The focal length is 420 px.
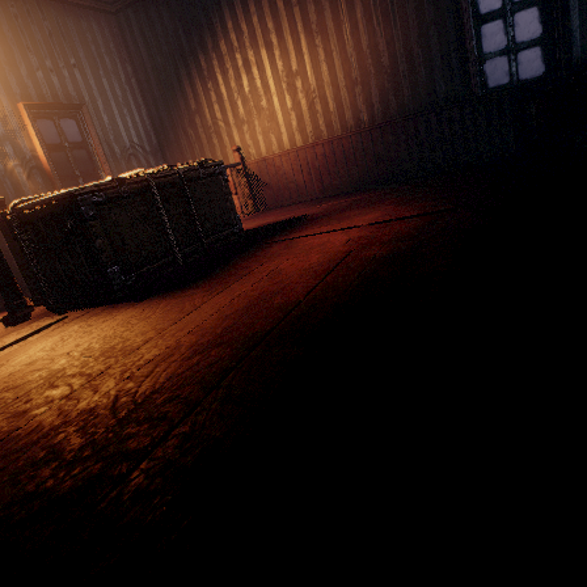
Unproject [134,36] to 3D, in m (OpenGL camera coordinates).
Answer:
(-2.73, 4.44, -7.29)

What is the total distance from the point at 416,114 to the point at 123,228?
14.5 feet

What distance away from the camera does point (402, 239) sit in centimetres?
281

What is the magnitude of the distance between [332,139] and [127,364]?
5.50 m

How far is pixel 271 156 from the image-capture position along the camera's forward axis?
703cm

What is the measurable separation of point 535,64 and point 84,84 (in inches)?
562

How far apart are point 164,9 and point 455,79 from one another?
4.80 metres

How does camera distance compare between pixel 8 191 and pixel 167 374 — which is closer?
pixel 167 374

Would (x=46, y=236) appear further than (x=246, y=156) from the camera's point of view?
No

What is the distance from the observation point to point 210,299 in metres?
2.64

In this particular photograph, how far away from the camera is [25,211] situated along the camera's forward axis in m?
3.49

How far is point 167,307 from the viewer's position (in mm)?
2741

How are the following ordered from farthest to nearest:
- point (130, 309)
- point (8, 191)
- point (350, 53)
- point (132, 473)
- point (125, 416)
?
point (350, 53) > point (8, 191) > point (130, 309) > point (125, 416) > point (132, 473)

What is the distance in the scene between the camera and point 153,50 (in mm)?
7239

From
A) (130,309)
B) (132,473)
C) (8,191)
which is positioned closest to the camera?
(132,473)

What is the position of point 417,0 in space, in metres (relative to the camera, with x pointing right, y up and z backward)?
(1.62, 3.81, -5.43)

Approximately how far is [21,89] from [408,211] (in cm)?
556

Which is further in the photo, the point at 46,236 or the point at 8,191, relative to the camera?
the point at 8,191

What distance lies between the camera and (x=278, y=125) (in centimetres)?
683

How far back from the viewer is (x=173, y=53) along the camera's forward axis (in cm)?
711

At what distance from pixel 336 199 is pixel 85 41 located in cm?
478

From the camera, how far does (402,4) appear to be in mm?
5516

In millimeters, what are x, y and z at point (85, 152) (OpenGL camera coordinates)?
(-3547, 2413, -7253)
